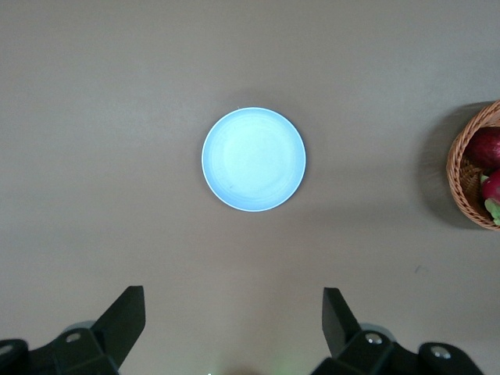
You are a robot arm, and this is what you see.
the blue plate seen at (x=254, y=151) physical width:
20 cm
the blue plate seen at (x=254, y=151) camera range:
59 cm
